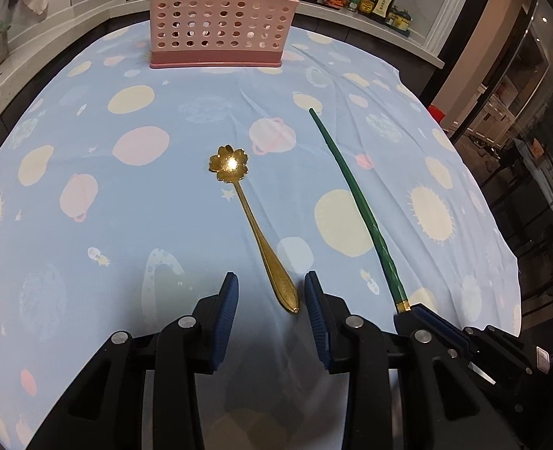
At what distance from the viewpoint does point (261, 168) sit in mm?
170

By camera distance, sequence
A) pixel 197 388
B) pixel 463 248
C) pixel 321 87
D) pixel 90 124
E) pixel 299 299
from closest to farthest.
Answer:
pixel 197 388 → pixel 299 299 → pixel 90 124 → pixel 463 248 → pixel 321 87

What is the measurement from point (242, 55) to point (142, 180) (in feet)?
0.725

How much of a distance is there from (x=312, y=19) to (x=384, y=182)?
705mm

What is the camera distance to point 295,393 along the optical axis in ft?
0.335

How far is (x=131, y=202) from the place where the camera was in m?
0.133

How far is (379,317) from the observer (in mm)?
134

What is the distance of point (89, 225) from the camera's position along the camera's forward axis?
0.385 feet

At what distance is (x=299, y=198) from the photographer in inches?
6.45

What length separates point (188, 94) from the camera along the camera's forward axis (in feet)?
0.653

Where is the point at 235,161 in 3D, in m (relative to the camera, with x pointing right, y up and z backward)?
(-0.028, 0.043, -0.154)

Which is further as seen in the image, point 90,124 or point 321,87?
point 321,87

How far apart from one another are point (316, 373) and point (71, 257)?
16.4 cm

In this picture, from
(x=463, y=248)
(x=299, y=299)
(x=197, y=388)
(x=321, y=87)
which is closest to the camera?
(x=197, y=388)

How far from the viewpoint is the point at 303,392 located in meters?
0.103

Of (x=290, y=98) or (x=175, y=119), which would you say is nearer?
(x=175, y=119)

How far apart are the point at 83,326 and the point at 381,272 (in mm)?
194

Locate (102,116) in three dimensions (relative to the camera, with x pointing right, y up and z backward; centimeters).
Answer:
(-17.1, 10.6, -16.4)

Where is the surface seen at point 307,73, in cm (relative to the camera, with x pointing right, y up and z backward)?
(4.5, 21.2, -27.6)

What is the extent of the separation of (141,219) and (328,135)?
0.176 metres

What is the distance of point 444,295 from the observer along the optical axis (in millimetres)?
151

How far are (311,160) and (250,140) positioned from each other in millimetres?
53
